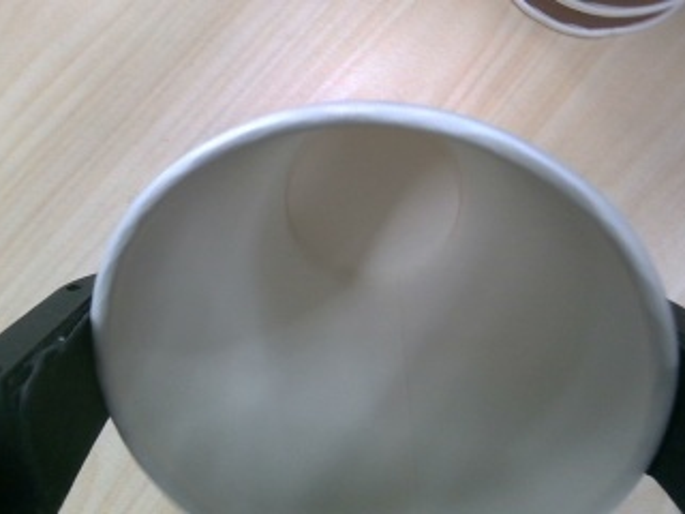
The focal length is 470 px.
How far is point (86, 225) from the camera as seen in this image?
7.33 inches

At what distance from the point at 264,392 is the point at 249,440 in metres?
0.010

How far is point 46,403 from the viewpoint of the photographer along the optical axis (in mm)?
59

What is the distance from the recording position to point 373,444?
3.80 inches

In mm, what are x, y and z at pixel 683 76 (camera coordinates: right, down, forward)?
(137, -73, 201)

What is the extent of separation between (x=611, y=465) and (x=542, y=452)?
0.45 inches

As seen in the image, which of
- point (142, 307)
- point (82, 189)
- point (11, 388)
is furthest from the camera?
point (82, 189)

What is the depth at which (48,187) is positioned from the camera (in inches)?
7.34

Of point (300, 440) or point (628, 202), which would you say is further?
point (628, 202)

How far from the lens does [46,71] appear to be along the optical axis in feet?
0.626

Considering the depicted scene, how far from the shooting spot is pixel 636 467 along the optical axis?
7.2 cm

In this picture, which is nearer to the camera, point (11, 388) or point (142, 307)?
point (11, 388)

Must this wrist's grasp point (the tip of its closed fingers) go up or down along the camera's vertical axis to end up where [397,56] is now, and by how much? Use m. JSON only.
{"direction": "up", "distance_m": 0.091}

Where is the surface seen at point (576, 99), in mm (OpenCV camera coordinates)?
(95, -64, 198)

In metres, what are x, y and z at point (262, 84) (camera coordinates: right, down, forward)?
(-0.034, -0.073, 0.195)

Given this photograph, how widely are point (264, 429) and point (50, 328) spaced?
1.81 inches

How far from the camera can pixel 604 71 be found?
200 mm

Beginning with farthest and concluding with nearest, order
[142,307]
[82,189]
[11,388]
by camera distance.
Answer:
[82,189] → [142,307] → [11,388]

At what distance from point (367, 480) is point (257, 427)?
0.078 ft

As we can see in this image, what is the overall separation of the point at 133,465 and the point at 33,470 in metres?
0.142

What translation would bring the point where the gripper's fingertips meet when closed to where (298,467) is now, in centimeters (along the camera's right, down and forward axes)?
(-0.7, 3.4, -2.3)

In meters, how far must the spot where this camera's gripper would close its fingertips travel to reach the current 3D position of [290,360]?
0.021

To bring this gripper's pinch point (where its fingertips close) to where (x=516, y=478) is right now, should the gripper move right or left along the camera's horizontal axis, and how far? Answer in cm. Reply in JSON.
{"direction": "right", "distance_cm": 3.2}

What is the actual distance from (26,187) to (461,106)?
187 millimetres

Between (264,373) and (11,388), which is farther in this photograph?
(264,373)

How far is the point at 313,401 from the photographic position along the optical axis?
0.100m

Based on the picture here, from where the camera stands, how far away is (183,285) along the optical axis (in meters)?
0.087
